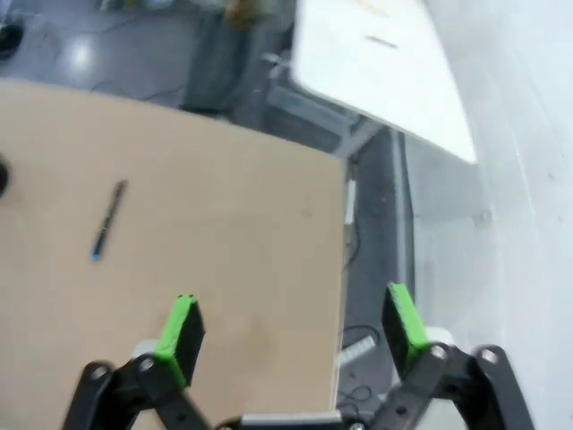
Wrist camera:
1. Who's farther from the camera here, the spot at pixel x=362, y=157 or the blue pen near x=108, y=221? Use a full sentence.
Of the spot at pixel x=362, y=157 and the blue pen near x=108, y=221, the more remote from the camera is the spot at pixel x=362, y=157.
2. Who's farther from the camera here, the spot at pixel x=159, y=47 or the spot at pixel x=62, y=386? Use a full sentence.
Of the spot at pixel x=159, y=47 and the spot at pixel x=62, y=386, the more remote from the camera is the spot at pixel x=159, y=47.
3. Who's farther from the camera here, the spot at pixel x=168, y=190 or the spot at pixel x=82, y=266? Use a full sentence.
Of the spot at pixel x=168, y=190 and the spot at pixel x=82, y=266, the more remote from the camera is the spot at pixel x=168, y=190.
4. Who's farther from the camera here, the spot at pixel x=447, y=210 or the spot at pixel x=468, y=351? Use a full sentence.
Of the spot at pixel x=447, y=210 and the spot at pixel x=468, y=351, the more remote from the camera is the spot at pixel x=447, y=210.
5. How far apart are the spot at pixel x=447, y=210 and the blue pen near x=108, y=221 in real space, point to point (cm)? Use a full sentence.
The distance of the spot at pixel x=447, y=210 from the blue pen near x=108, y=221 is about 156.4 centimeters.
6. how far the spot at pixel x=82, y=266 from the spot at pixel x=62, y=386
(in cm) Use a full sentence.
The spot at pixel x=82, y=266 and the spot at pixel x=62, y=386 sit about 17.7 centimeters from each other.
